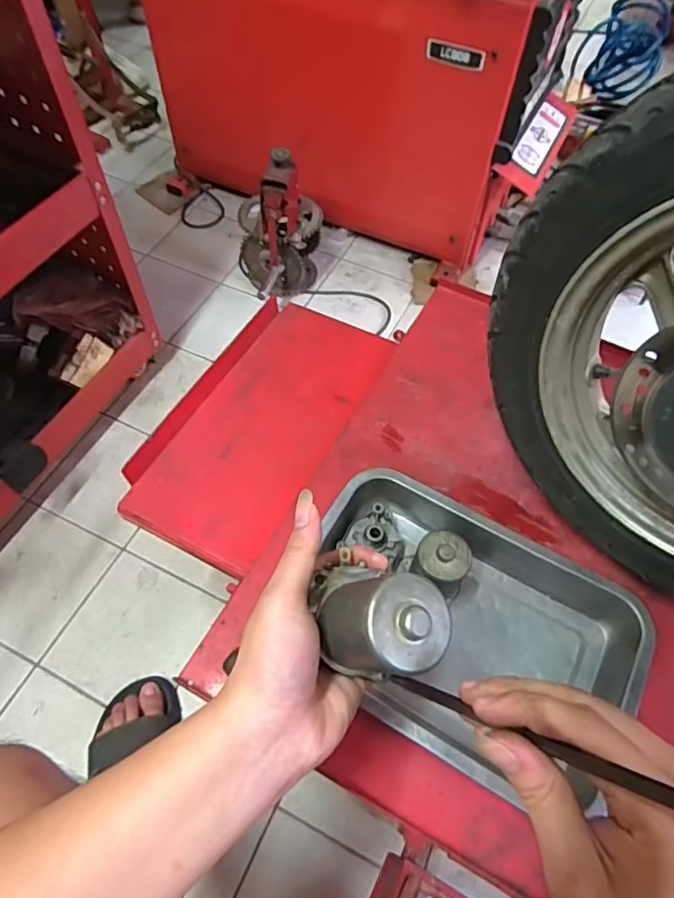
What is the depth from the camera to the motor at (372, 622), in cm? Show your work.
Edges: (315, 620), (451, 620)
True size across the view ≈ 7.4 cm
Size in pixels = 451 - 315 = 136 px
Focal length ≈ 550 px
Depth = focal length × true size / size in pixels = 550 × 7.4 / 136 = 29.9 cm
